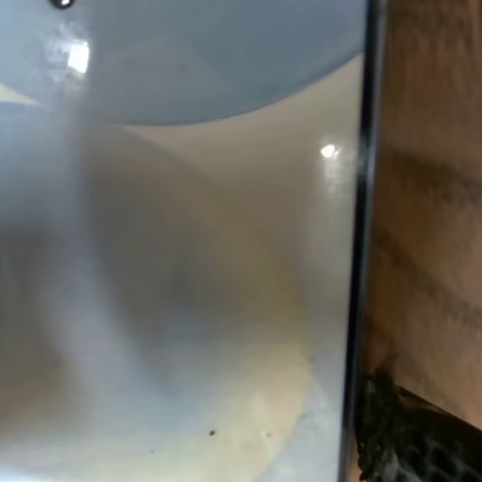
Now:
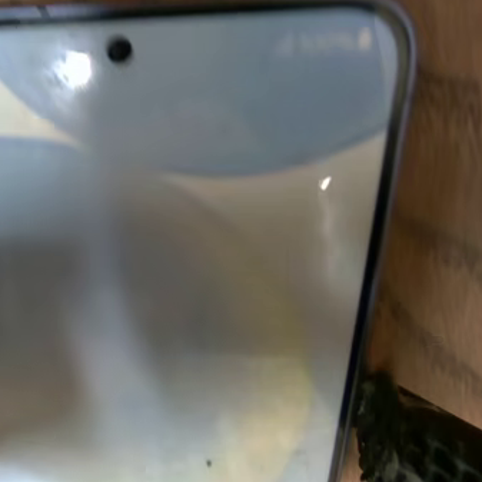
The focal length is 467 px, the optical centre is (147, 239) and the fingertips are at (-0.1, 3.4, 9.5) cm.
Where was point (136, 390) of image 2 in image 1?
[125, 370]
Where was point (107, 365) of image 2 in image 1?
[92, 345]
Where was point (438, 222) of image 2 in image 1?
[435, 156]
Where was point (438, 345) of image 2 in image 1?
[447, 292]
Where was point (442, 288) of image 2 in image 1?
[447, 229]
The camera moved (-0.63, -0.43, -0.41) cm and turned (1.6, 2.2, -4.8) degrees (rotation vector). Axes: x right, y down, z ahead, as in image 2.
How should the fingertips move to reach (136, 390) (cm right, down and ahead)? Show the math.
Match in image 1: (125, 370)
Lens distortion: small
Corrected for the turn = (125, 370) rotated by (-1.6, -2.2, 4.8) degrees = (95, 381)
Disparity in x = 95 − 136 = -41 px
Pixels from centre = 95 − 147 = -52 px
Depth = (focal length × move right − pixels from centre × move ahead) / disparity = (467 × (-0.63) − (-52) × (-0.41)) / (-41) = (-294.21 − 21.32) / (-41) = -315.53 / (-41) = 7.7 cm
Right of the camera = (x − centre x) × depth / focal length = (136 − 147) × 7.7 / 467 = -0.2 cm
Down from the camera = (y − centre y) × depth / focal length = (390 − 239) × 7.7 / 467 = 2.5 cm
From the fingertips = (right, down, depth) − fingertips = (-0.2, 2.5, 7.7) − (-0.1, 3.4, 9.5) = (-0.1, -0.9, -1.8) cm
Between the fingers? maybe
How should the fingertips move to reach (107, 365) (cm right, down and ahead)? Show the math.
Match in image 1: (92, 345)
Lens distortion: small
Corrected for the turn = (92, 345) rotated by (-1.6, -2.2, 4.8) degrees = (64, 354)
Disparity in x = 64 − 107 = -43 px
Pixels from centre = 64 − 147 = -83 px
Depth = (focal length × move right − pixels from centre × move ahead) / disparity = (467 × (-0.63) − (-83) × (-0.41)) / (-43) = (-294.21 − 34.03) / (-43) = -328.24 / (-43) = 7.6 cm
Right of the camera = (x − centre x) × depth / focal length = (107 − 147) × 7.6 / 467 = -0.7 cm
Down from the camera = (y − centre y) × depth / focal length = (365 − 239) × 7.6 / 467 = 2.1 cm
From the fingertips = (right, down, depth) − fingertips = (-0.7, 2.1, 7.6) − (-0.1, 3.4, 9.5) = (-0.6, -1.3, -1.9) cm
Between the fingers? no
